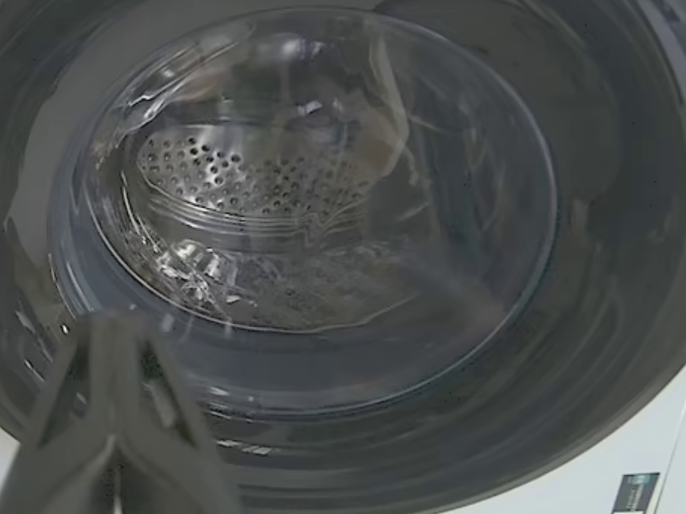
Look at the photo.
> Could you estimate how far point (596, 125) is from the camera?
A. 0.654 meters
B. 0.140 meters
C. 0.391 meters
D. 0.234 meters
C
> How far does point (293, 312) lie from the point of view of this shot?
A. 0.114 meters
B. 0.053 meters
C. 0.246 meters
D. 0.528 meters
D
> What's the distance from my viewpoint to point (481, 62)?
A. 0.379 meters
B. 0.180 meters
A
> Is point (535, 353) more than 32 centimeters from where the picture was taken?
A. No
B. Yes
B
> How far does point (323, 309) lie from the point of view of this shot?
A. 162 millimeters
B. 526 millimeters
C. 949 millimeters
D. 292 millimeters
B
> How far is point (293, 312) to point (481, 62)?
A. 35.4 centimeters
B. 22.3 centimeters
B
